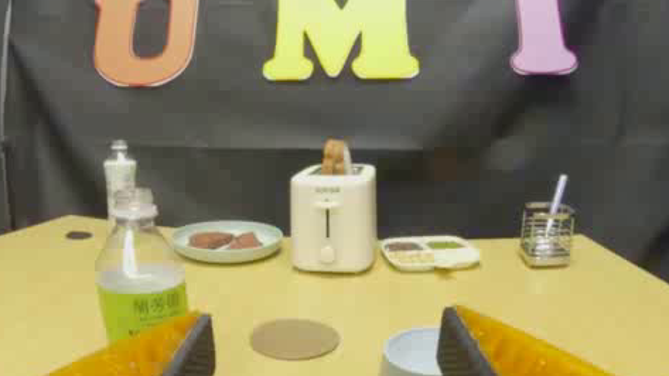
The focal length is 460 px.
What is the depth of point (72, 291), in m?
0.511
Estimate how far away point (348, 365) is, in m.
0.383
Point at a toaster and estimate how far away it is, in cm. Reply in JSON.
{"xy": [334, 216], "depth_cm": 66.2}
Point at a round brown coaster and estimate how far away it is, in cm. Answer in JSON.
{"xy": [293, 338], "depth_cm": 43.6}
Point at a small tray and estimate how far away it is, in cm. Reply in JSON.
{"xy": [429, 253], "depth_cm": 72.1}
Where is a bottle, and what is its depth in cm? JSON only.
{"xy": [139, 267], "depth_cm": 25.8}
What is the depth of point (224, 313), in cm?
50.3
